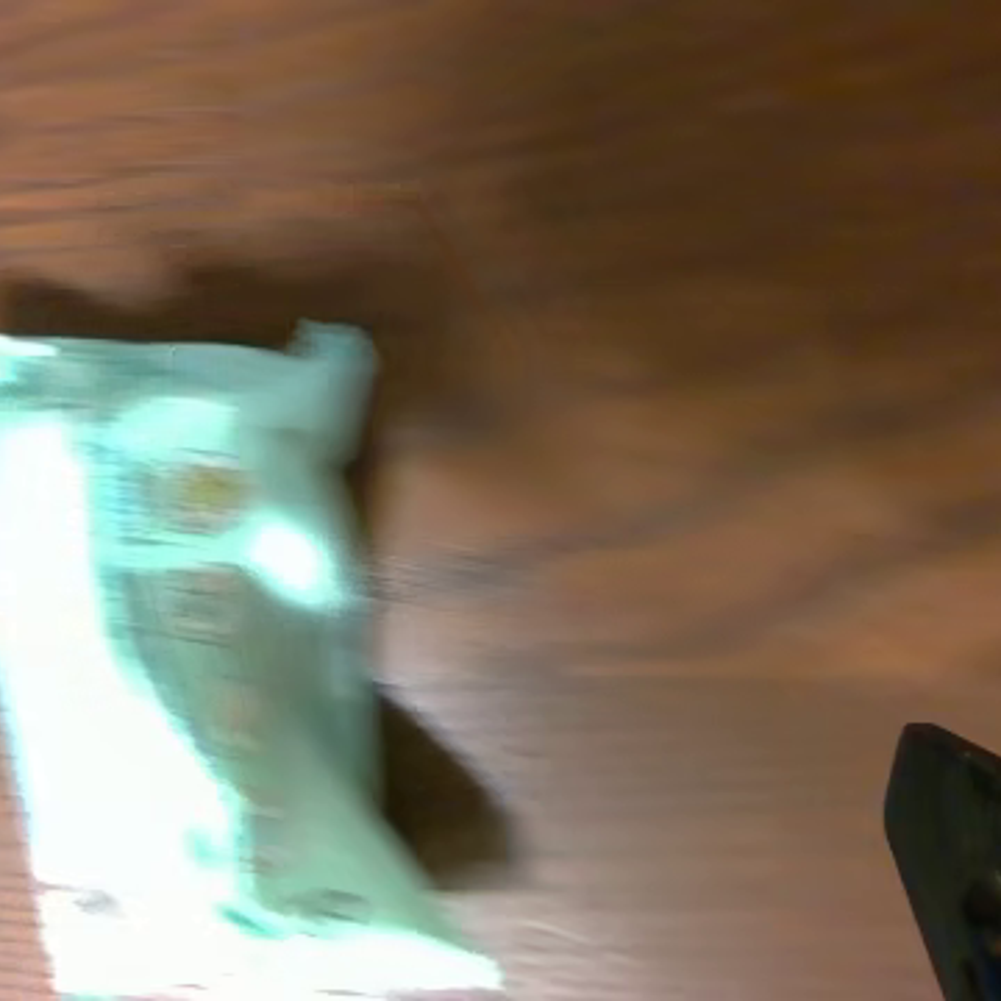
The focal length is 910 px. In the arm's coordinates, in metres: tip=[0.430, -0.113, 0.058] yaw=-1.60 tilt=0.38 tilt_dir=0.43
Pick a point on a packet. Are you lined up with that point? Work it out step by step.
Packet: at (134, 457)
Going straight down, the gripper lands at: (476, 656)
Error right in the picture ~ -0.056 m
Error up in the picture ~ 0.036 m
Picture right, in the arm's axes = (cos(yaw), sin(yaw)) = (cos(-1.60), sin(-1.60)) = (-0.029, -1.000)
Picture up, in the arm's axes = (-sin(yaw), cos(yaw)) = (1.000, -0.029)
Move = error right * picture right + error up * picture up = -0.056 * (-0.029, -1.000) + 0.036 * (1.000, -0.029) = (0.038, 0.055) m
New position = tip + move = (0.430, -0.113) + (0.038, 0.055) = (0.468, -0.058) m
Distance to move = sqrt(0.038**2 + 0.055**2) = 0.067 m
Lined up (within 0.02 m)? 0.067 >= 0.02, so no
